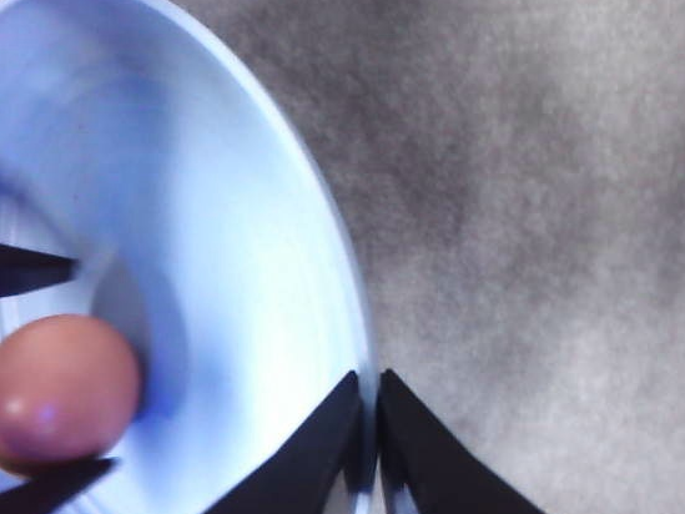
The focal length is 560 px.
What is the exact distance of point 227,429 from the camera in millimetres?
162

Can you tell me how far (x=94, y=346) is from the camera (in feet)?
0.573

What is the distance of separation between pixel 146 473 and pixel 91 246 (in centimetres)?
7.4

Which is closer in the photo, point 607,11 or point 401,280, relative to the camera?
point 607,11

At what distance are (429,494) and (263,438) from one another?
87mm

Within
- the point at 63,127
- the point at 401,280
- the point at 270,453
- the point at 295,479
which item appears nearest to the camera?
the point at 295,479

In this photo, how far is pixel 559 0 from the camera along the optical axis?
165mm

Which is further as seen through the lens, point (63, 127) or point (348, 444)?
point (63, 127)

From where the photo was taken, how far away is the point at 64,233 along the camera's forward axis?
0.191m

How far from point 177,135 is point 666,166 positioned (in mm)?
133

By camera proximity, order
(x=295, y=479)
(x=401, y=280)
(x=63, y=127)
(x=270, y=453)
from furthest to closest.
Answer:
(x=401, y=280) > (x=63, y=127) > (x=270, y=453) > (x=295, y=479)

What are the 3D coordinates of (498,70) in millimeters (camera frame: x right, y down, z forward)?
(49, -59, 175)

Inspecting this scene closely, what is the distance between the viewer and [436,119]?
0.187 metres

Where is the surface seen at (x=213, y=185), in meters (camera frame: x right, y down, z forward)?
(-0.035, -0.019, 0.154)

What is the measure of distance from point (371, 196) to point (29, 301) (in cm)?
12.3

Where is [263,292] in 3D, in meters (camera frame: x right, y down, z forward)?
(-0.021, 0.009, 0.151)

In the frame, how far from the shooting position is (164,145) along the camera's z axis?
0.160m

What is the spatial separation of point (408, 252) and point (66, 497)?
12.5 cm

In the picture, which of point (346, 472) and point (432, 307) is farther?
point (432, 307)

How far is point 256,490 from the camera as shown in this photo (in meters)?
0.076

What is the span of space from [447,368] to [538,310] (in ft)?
0.121

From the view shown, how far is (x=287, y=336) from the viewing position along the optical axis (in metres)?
0.147

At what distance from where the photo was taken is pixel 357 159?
0.203m
